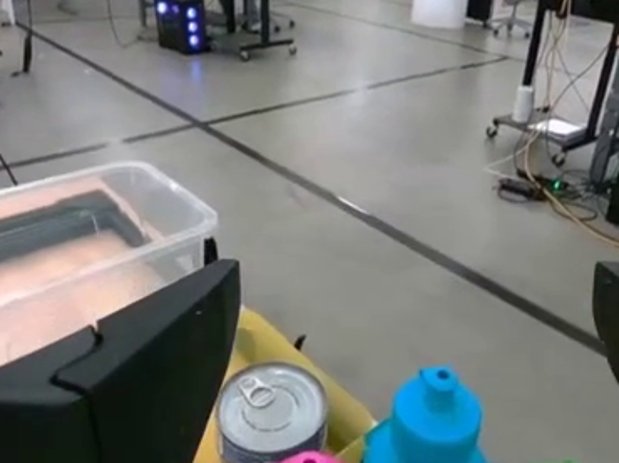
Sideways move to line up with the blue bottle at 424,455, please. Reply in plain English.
In the left-right direction, the blue bottle at 424,455 is displaced from the claw by 19 mm right.

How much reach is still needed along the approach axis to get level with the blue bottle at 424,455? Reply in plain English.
The gripper's remaining advance to be level with the blue bottle at 424,455 is 119 mm.

